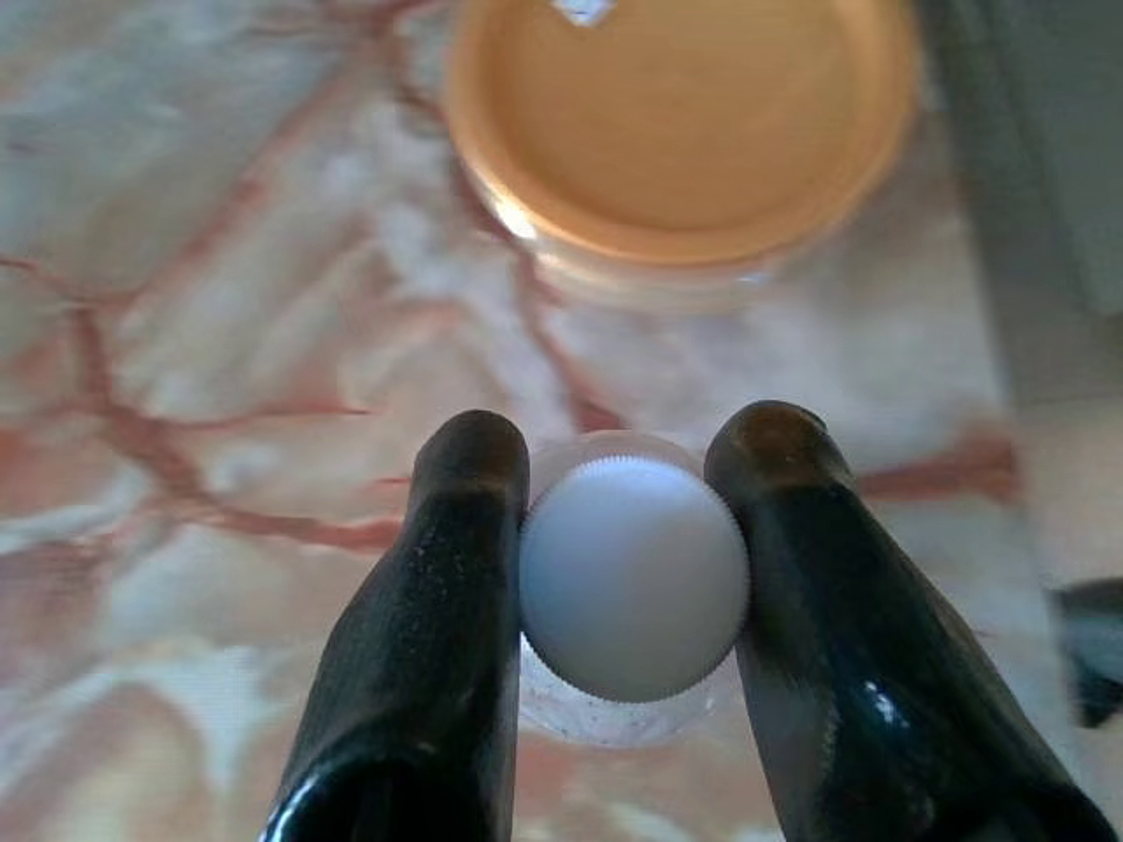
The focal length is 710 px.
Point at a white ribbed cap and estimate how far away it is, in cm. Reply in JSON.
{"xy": [634, 565], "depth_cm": 7.9}
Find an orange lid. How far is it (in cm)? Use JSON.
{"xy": [679, 132], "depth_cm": 19.7}
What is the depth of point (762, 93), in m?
0.199
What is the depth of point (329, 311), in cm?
24.1
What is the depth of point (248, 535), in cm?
22.3
